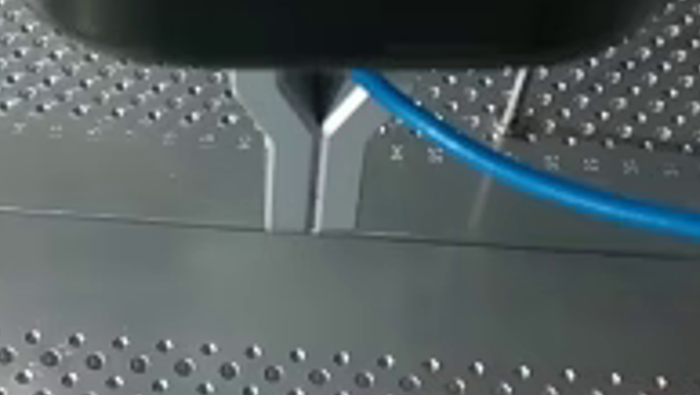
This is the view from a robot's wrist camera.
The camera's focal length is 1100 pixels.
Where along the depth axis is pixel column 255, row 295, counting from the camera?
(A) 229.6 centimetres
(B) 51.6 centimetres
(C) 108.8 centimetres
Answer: B
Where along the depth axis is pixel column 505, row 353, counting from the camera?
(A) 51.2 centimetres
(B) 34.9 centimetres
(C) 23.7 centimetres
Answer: A
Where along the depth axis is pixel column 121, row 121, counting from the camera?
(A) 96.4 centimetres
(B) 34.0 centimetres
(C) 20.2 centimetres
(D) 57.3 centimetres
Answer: D
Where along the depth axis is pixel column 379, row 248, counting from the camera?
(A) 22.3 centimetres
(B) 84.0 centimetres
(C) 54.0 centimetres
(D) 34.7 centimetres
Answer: C
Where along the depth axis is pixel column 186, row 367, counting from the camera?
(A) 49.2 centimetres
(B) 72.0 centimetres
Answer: A
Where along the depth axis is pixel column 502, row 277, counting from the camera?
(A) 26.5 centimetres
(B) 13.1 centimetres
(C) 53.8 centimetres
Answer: C
